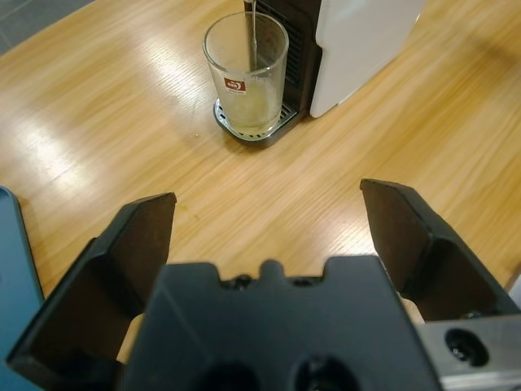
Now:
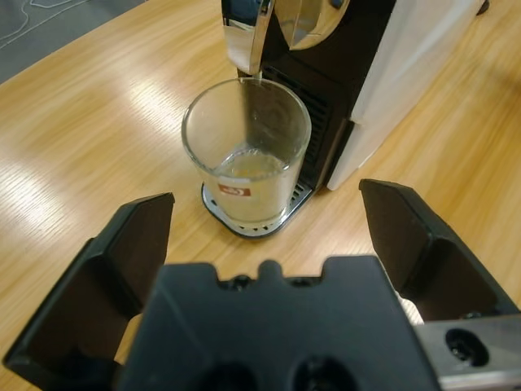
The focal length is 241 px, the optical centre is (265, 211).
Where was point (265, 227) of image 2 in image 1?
[258, 135]
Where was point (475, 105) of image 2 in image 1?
[448, 62]
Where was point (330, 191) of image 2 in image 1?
[313, 119]
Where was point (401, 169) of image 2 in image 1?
[373, 107]
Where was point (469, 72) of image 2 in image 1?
[449, 35]
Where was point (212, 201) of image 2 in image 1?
[222, 115]
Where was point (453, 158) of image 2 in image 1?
[418, 102]
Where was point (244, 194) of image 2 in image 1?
[241, 88]
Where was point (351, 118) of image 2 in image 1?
[316, 41]
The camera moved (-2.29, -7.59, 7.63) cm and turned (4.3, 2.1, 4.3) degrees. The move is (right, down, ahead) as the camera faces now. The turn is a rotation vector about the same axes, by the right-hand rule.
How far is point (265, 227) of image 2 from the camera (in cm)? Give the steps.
Match in image 1: (258, 135)
Lens distortion: small
Without the rotation = (258, 135) rotated by (-4.3, -2.1, -4.3) degrees = (244, 155)
Shift in y = 155 - 227 = -72 px
Pixels from centre = 155 - 211 = -56 px
Depth = (focal length * move down - pixels from centre * move ahead) / shift = (241 * (-7.59) - (-56) * 7.63) / (-72) = (-1829.19 - (-427.28)) / (-72) = -1401.91 / (-72) = 19.5 cm
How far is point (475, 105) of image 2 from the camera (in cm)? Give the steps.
Match in image 1: (448, 62)
Lens distortion: small
Without the rotation = (448, 62) rotated by (-4.3, -2.1, -4.3) degrees = (417, 77)
Shift in x = 417 - 475 = -58 px
Pixels from centre = 417 - 265 = 152 px
Depth = (focal length * move right - pixels from centre * move ahead) / shift = (241 * (-2.29) - 152 * 7.63) / (-58) = (-551.89 - 1159.76) / (-58) = -1711.65 / (-58) = 29.5 cm
